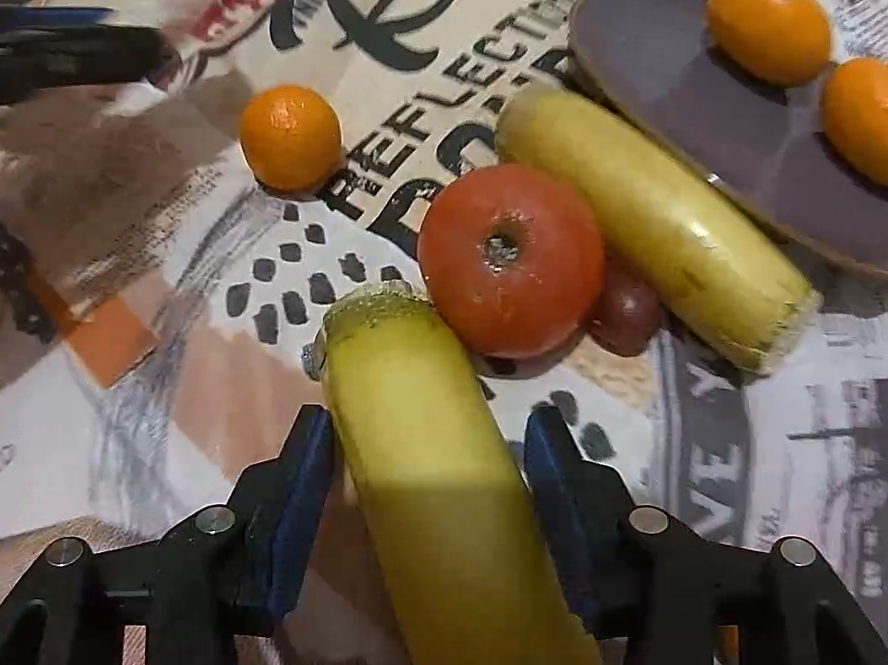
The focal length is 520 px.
1. The red tomato or the dark purple plate, which one's closer?
the red tomato
2. Could you figure out which of the loose mandarin and the small dark red fruit is farther away?
the loose mandarin
3. How wide is the loose mandarin where the fingers would close on it, in centimetres?
3 cm
4. The dark purple plate at (707, 92) is how far from the loose mandarin at (291, 137), in centimetres?
18 cm
